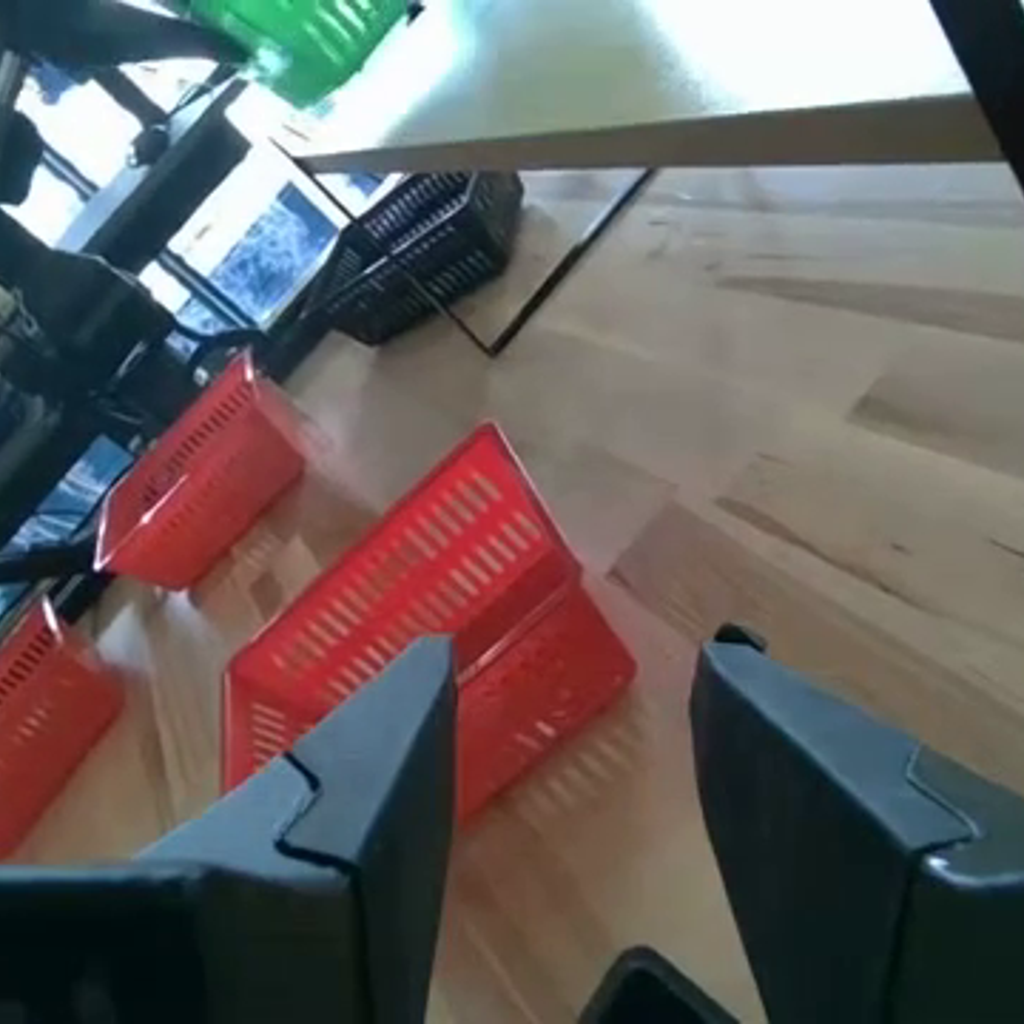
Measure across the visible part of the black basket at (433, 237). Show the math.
Actual span ~ 17.1 cm
Edges: (308, 314), (523, 185)
Span in pixels = sqrt((523 - 308)**2 + (314 - 185)**2) = 251 px
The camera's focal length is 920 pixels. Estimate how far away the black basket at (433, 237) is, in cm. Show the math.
Distance = focal length * actual span / span in pixels = 920 * 17.1 / 251 = 62.7 cm
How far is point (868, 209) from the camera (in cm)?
38.0
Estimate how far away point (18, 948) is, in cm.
3.5
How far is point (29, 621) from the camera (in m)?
0.605
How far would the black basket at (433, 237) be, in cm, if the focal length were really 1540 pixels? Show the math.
Distance = focal length * actual span / span in pixels = 1540 * 17.1 / 251 = 104.9 cm
